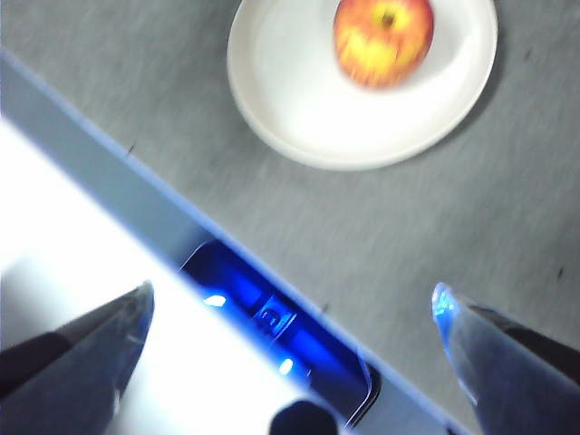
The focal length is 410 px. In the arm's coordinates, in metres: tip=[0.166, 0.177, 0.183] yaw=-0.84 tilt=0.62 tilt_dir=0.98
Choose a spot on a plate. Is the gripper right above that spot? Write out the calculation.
Plate: pixel (327, 122)
Going straight down, the gripper lands at: (336, 305)
Offset right in the image ≈ -0.004 m
Offset up in the image ≈ 0.142 m
Image right, in the arm's axes = (cos(yaw), sin(yaw)) = (cos(-0.84), sin(-0.84)) = (0.667, -0.745)
Image up, in the arm's axes = (-sin(yaw), cos(yaw)) = (0.745, 0.667)
Move = offset right × image right + offset up × image up = -0.004 × (0.667, -0.745) + 0.142 × (0.745, 0.667) = (0.103, 0.098) m
Goal = tip + move = (0.166, 0.177) + (0.103, 0.098) = (0.269, 0.275) m
Length of the move = √(0.103² + 0.098²) = 0.142 m
Lined up (within 0.02 m)? 0.142 ≥ 0.02, so no
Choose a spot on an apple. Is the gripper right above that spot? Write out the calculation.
Apple: pixel (383, 36)
Going straight down, the gripper lands at: (336, 305)
Offset right in the image ≈ 0.038 m
Offset up in the image ≈ 0.166 m
Image right, in the arm's axes = (cos(yaw), sin(yaw)) = (cos(-0.84), sin(-0.84)) = (0.667, -0.745)
Image up, in the arm's axes = (-sin(yaw), cos(yaw)) = (0.745, 0.667)
Move = offset right × image right + offset up × image up = 0.038 × (0.667, -0.745) + 0.166 × (0.745, 0.667) = (0.149, 0.082) m
Goal = tip + move = (0.166, 0.177) + (0.149, 0.082) = (0.315, 0.259) m
Length of the move = √(0.149² + 0.082²) = 0.170 m
Lined up (within 0.02 m)? 0.170 ≥ 0.02, so no
